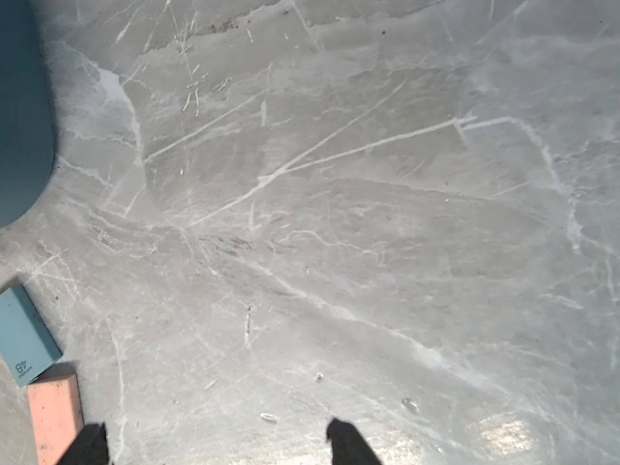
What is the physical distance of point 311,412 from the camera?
223 mm

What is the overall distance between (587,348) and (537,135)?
0.283ft

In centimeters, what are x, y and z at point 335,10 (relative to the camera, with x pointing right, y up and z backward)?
(1.1, 9.9, -21.3)

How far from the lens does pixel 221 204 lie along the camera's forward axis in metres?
0.218

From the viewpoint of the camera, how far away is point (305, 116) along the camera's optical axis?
21.6 centimetres

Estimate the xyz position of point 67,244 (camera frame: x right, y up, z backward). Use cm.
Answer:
(-13.1, -0.6, -22.0)

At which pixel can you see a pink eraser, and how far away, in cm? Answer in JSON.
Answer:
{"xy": [55, 411], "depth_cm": 21.4}

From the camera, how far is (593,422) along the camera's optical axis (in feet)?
0.729

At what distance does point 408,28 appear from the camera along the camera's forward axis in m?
0.213

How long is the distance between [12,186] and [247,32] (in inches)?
5.15

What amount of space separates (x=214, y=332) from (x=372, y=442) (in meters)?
0.087

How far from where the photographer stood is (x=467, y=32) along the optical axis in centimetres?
21.3

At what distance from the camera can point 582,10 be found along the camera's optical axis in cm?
21.3

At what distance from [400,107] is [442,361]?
10.9 centimetres

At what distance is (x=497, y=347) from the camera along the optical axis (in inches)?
8.70
